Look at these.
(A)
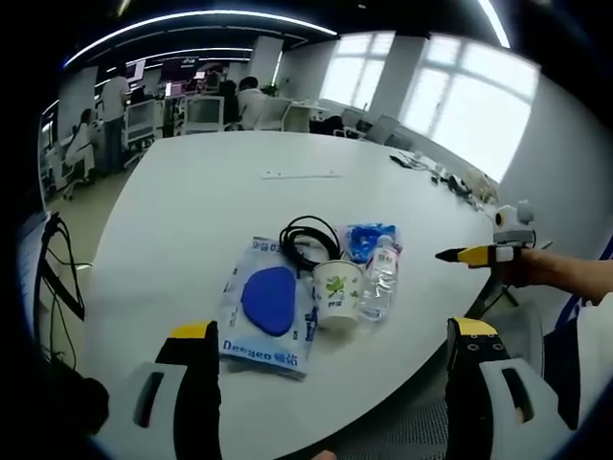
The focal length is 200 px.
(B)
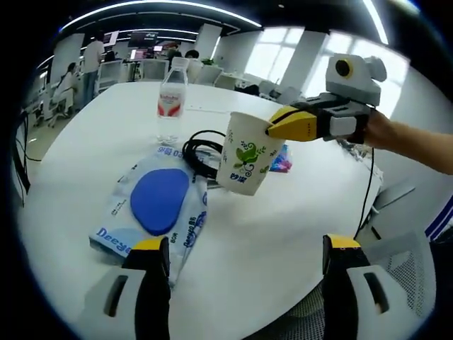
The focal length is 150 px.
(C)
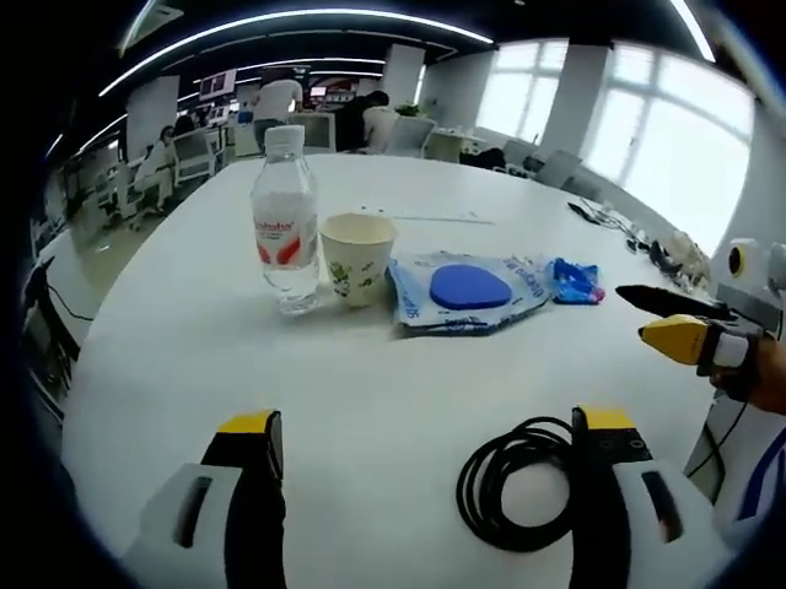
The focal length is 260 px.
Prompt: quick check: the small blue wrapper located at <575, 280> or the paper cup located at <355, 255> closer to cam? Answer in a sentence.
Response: Depth-wise, of the small blue wrapper located at <575, 280> and the paper cup located at <355, 255>, the nearer is the paper cup.

